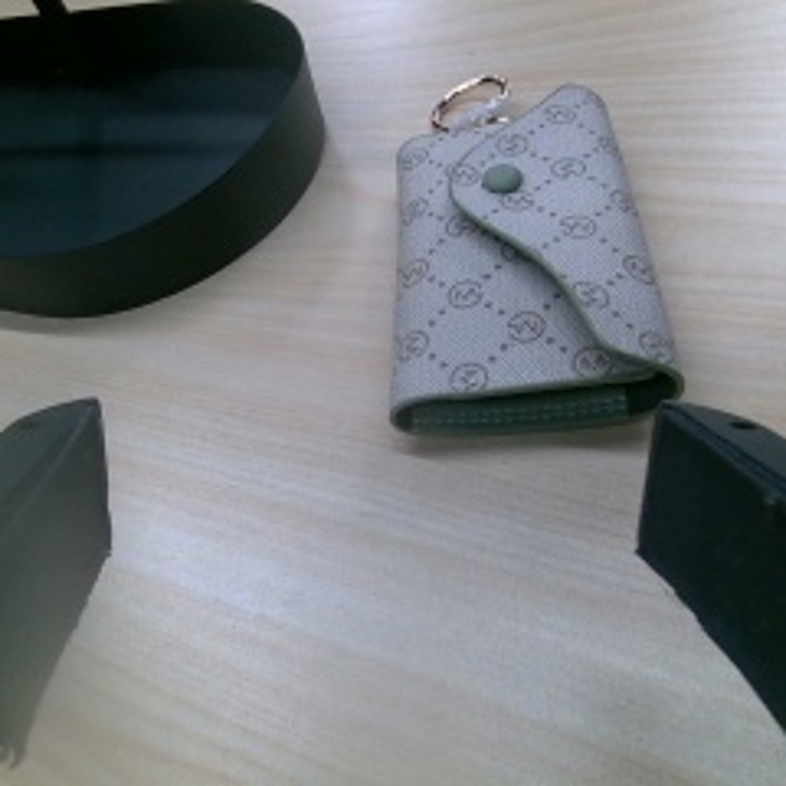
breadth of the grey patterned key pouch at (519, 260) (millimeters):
62
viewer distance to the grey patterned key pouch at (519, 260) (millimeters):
177
